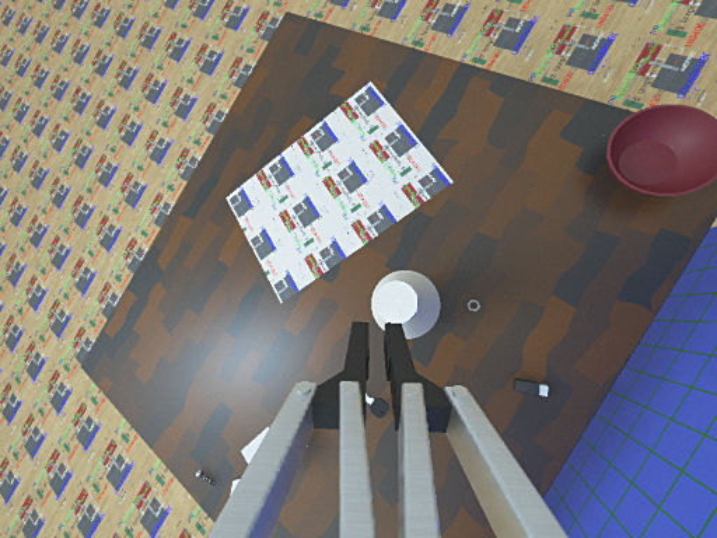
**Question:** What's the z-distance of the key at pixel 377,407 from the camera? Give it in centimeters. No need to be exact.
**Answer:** 36cm, roughly.

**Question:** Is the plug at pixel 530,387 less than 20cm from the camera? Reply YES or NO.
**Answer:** NO

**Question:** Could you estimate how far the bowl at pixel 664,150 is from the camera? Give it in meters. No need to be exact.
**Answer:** It's about 0.31m away.

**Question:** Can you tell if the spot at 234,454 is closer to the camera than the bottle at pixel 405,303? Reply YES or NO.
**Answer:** NO

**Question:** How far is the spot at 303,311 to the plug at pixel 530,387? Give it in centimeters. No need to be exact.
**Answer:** Estimated: 29cm.

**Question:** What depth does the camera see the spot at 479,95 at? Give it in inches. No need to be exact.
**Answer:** Its depth is about 15in.

